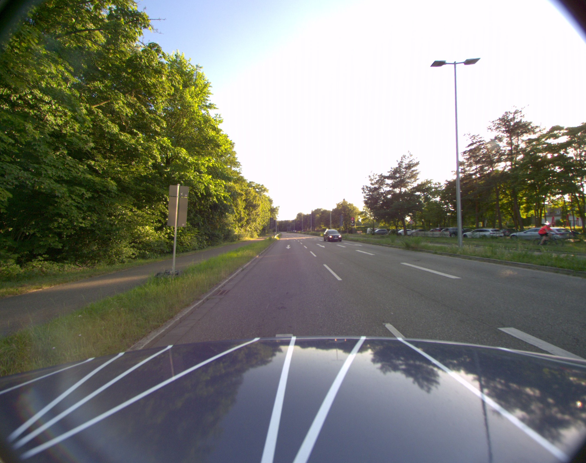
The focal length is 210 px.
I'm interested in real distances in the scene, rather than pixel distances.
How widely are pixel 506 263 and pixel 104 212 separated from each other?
15.8 meters

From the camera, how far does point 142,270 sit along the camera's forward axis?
8541mm

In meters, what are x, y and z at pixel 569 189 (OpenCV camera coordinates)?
(34.81, -5.60, 26.04)

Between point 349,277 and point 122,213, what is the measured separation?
959 cm

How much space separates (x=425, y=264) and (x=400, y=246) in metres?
7.28

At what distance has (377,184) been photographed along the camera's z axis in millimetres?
38509

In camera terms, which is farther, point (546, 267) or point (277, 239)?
point (277, 239)

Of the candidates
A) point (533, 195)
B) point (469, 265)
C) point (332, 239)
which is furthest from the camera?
point (533, 195)

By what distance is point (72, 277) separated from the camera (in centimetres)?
712

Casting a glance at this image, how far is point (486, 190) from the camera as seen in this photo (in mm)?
34207

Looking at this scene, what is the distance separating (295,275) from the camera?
7.71 metres

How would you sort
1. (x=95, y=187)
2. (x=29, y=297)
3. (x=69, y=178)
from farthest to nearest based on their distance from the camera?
(x=95, y=187), (x=69, y=178), (x=29, y=297)

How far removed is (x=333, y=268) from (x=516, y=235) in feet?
86.3

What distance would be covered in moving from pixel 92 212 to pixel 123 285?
4.17 meters

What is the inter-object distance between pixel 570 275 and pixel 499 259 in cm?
229

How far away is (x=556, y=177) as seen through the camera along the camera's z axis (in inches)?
1059

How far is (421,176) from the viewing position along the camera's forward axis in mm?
38641

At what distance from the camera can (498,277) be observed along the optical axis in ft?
21.0

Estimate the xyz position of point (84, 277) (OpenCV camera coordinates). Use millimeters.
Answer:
(-7088, 1478, 6952)

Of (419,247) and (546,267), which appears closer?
(546,267)

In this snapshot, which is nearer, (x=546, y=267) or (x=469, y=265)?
(x=546, y=267)

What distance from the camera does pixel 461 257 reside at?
32.2 feet

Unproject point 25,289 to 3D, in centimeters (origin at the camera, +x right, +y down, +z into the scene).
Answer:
(-728, 150, 558)
